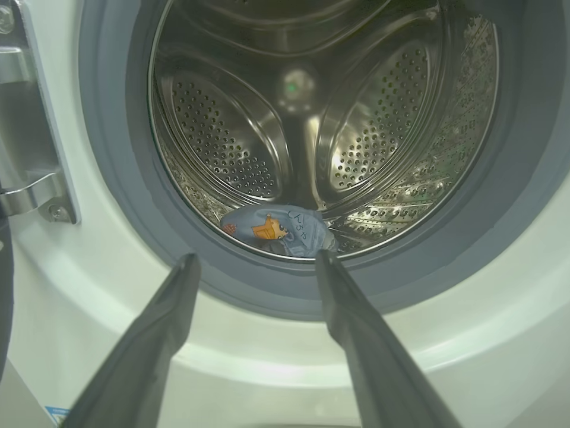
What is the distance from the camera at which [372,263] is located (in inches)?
11.56

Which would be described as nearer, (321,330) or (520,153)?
(520,153)

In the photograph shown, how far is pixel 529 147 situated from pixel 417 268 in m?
0.121

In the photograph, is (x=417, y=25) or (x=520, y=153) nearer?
(x=520, y=153)

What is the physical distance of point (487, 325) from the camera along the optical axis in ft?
0.910

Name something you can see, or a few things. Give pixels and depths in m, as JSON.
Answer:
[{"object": "drum", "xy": [373, 119], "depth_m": 0.535}]

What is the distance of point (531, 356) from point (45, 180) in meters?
0.447

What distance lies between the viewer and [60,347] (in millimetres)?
248

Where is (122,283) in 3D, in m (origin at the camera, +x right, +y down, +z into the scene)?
(-0.141, 0.061, 0.239)

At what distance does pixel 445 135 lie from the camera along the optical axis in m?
0.494

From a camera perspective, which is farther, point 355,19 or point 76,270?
point 355,19

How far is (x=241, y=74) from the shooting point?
48.9cm

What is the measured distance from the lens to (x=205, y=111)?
1.691ft

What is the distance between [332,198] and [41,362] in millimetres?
509

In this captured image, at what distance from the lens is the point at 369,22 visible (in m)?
0.461

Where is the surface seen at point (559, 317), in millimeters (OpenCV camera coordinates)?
(243, 91, 260)

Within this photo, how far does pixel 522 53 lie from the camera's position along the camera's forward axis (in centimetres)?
20.4

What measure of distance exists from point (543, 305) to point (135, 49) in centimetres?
37.3
